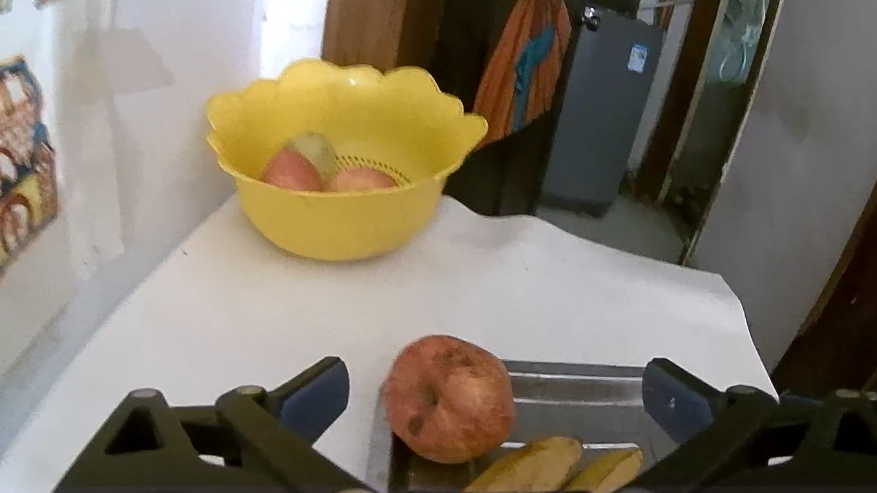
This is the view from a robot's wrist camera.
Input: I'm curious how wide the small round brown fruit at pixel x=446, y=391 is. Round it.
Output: The true width of the small round brown fruit at pixel x=446, y=391 is 7 cm.
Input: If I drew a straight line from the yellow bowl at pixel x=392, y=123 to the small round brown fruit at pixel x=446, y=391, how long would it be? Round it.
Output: Between the yellow bowl at pixel x=392, y=123 and the small round brown fruit at pixel x=446, y=391, the distance is 29 cm.
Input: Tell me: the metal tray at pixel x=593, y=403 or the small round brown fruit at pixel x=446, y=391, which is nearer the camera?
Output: Weighing the metal tray at pixel x=593, y=403 against the small round brown fruit at pixel x=446, y=391 for camera distance, the nearer is the small round brown fruit.
